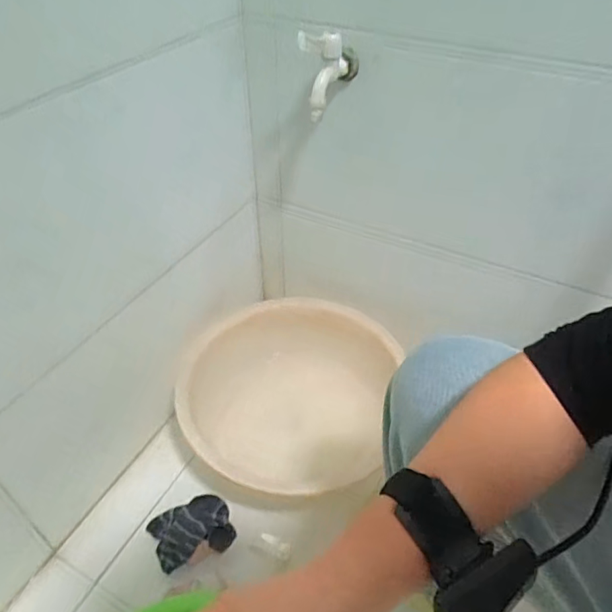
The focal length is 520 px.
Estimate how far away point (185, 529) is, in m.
0.712
